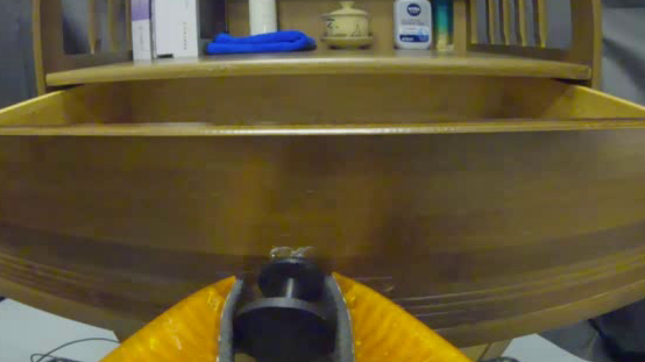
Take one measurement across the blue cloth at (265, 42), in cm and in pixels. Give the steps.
Actual size ≈ 14.4 cm
Endpoints: (207, 45), (314, 41)
Size in pixels = √((314 − 207)² + (45 − 41)²) = 107 px
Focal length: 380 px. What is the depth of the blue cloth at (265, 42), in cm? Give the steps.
Depth = focal length × actual size / size in pixels = 380 × 14.4 / 107 = 51.1 cm
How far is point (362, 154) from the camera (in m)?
0.136
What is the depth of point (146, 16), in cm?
47.4
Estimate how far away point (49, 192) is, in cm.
14.9
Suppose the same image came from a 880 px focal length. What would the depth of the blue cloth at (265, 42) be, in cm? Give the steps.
Depth = focal length × actual size / size in pixels = 880 × 14.4 / 107 = 118.4 cm
